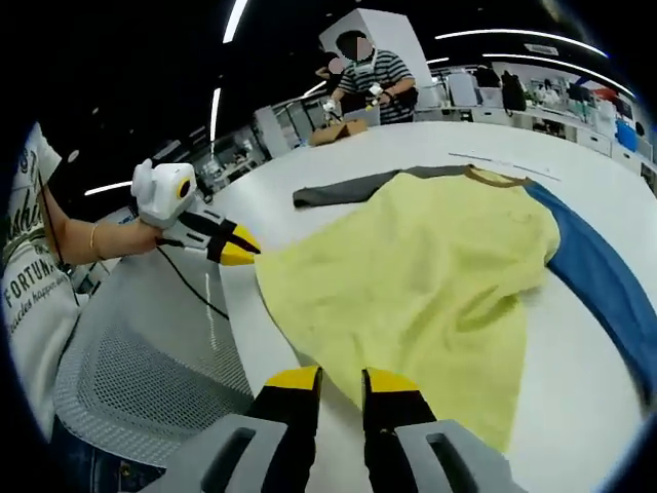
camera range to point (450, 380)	11.5 cm
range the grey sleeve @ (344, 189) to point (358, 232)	20.5 cm
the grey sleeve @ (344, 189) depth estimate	43.9 cm
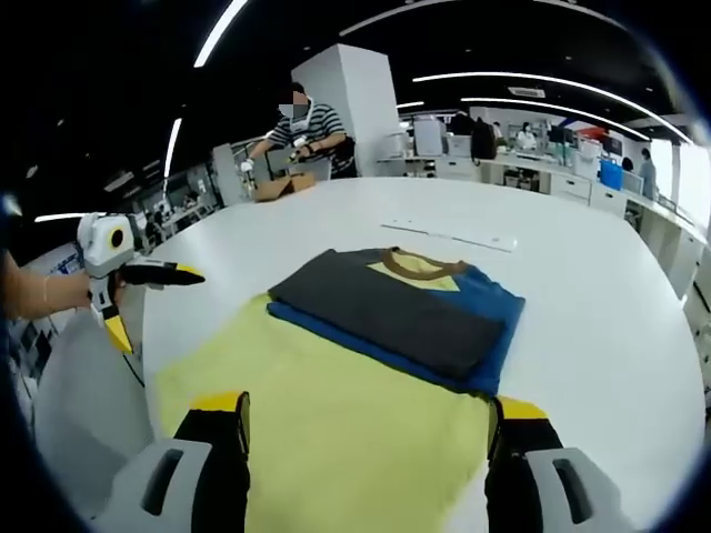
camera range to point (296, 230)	60.7 cm
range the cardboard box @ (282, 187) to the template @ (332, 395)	121.1 cm
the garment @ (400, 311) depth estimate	26.5 cm
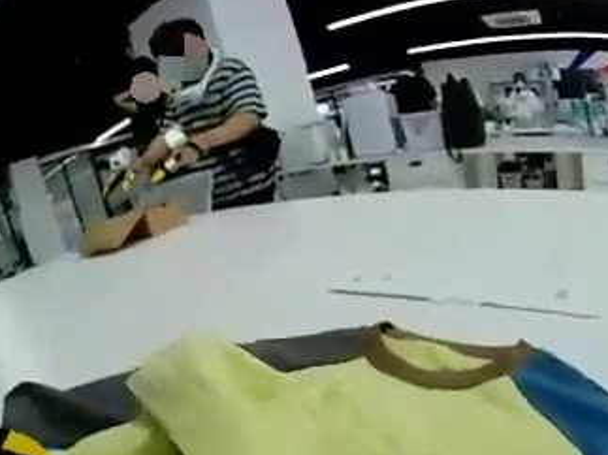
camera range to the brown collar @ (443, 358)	27.4 cm
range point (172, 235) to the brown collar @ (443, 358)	95.3 cm
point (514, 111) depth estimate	478.2 cm
